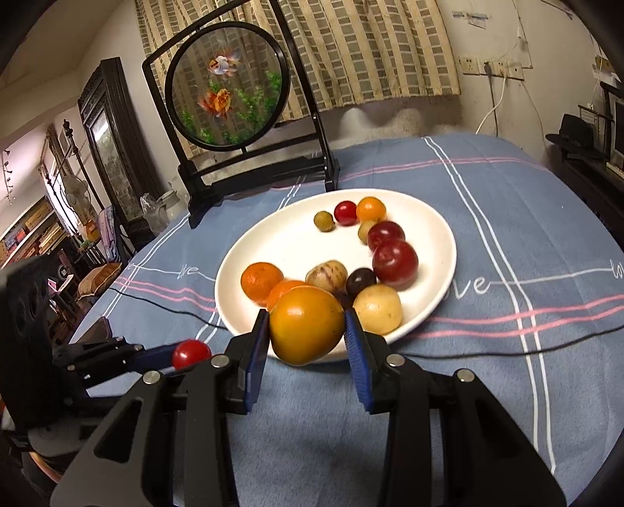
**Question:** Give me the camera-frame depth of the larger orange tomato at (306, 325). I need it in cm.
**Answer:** Roughly 10.3 cm.

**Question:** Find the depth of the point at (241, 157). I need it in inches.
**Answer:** Close to 18.8 in.

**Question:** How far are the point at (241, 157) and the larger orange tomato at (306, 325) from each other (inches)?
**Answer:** roughly 18.4 in

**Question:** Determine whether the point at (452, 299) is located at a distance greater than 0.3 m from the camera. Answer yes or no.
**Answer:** No

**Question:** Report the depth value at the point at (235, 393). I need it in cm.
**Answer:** Looks like 6.6 cm.

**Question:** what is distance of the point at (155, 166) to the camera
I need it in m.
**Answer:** The point at (155, 166) sits about 1.365 m away.

